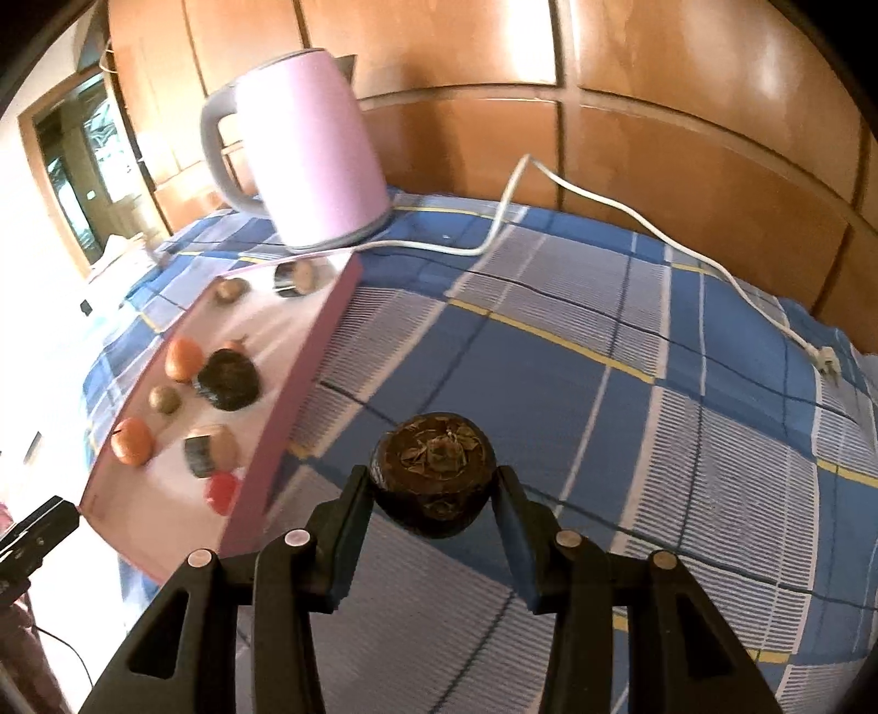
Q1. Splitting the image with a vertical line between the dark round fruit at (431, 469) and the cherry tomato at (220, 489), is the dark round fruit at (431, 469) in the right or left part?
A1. right

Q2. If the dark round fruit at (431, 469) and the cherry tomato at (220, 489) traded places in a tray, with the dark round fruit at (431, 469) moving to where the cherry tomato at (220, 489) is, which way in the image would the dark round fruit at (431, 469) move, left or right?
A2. left

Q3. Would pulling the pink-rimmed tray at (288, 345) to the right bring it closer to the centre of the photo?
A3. yes

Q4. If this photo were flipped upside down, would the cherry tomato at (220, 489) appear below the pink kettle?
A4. no

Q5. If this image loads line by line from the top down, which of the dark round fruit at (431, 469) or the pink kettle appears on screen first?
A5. the pink kettle

